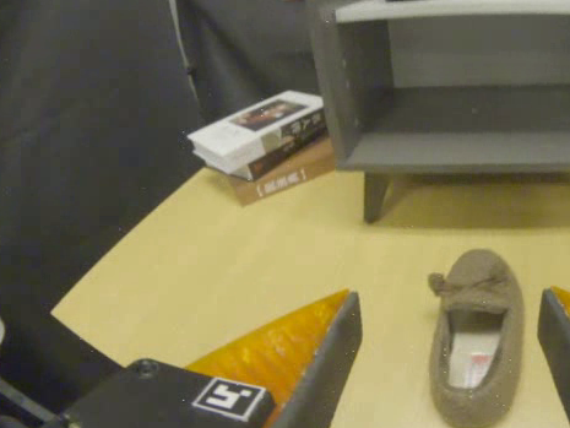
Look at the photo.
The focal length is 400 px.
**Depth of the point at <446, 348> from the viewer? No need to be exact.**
about 32cm

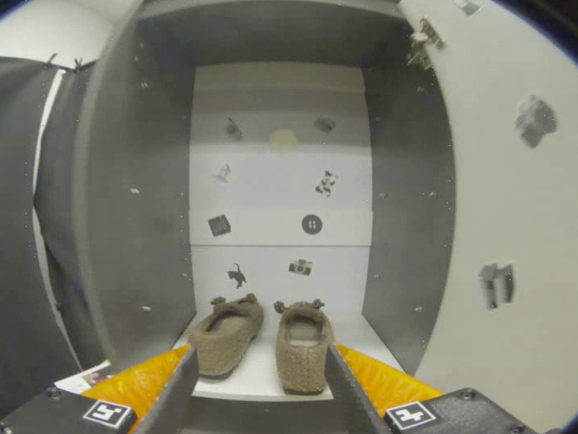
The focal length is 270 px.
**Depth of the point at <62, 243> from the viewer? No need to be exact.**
about 64cm

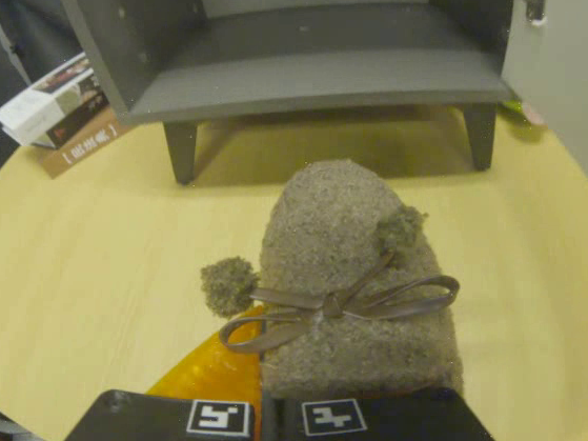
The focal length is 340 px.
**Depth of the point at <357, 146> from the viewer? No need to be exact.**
about 38cm

